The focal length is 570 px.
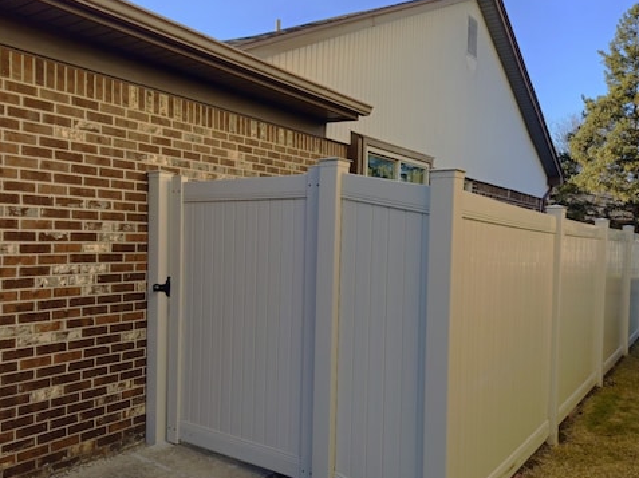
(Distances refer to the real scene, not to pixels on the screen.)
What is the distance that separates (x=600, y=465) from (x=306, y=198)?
2891mm

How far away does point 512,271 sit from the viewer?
3.58m

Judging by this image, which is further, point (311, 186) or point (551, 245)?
point (551, 245)

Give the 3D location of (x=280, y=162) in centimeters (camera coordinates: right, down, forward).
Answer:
(-38, -74, 552)

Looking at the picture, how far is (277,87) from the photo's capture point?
16.2 feet

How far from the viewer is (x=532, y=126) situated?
47.2 feet

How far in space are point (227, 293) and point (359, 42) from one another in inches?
196

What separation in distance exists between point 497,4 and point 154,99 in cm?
915

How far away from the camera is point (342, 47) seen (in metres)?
7.33

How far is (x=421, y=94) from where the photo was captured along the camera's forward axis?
30.4 ft

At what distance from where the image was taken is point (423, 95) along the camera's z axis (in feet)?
30.7

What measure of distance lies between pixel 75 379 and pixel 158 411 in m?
0.71

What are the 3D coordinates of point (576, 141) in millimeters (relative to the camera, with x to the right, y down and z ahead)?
(11088, -4206, 25273)

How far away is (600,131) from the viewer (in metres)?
24.7

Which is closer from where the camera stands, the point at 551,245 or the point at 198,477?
the point at 198,477

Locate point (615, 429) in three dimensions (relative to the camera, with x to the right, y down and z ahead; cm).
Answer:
(254, 163, 493)

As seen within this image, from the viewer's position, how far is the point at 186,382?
13.4 feet

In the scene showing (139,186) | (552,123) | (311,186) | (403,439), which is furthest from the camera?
(552,123)

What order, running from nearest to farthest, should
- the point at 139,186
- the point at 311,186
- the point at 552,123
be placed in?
the point at 311,186
the point at 139,186
the point at 552,123

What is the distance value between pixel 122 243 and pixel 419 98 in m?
6.44

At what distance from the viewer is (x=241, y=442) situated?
12.3ft

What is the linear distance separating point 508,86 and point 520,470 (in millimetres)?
10613

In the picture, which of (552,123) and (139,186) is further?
(552,123)
